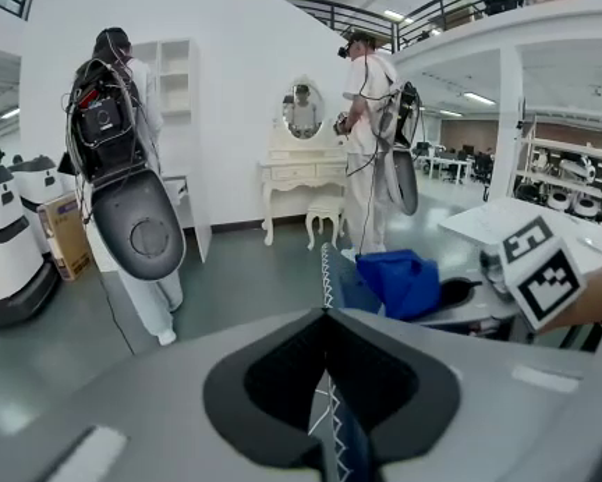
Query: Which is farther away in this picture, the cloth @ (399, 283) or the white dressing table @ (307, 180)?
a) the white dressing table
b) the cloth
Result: a)
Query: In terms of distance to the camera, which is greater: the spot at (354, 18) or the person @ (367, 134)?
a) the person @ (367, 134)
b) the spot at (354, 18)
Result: b)
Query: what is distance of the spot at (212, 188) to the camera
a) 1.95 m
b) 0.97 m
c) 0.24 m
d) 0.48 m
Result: a)
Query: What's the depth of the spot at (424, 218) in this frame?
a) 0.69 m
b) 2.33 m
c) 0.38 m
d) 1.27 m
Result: b)
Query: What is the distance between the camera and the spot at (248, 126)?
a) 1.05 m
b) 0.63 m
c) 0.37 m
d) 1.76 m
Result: d)
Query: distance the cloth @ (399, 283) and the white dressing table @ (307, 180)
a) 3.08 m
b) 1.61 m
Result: b)
